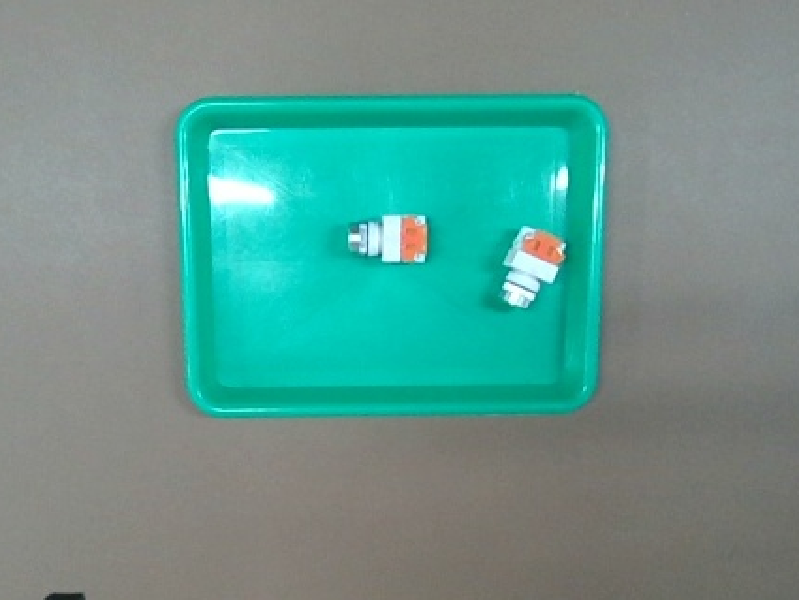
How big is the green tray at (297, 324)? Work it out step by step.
True size ≈ 33.4 cm
Opposite edges: (184, 257), (601, 253)
Apparent size = sqrt((601 - 184)^2 + (257 - 253)^2) = 417 px
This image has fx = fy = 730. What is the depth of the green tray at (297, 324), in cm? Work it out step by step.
Distance = focal length * true size / apparent size = 730 * 33.4 / 417 = 58.5 cm
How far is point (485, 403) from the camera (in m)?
0.607
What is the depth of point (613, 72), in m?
0.581
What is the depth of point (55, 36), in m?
0.570
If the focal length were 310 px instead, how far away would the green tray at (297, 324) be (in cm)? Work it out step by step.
Distance = focal length * true size / apparent size = 310 * 33.4 / 417 = 24.8 cm
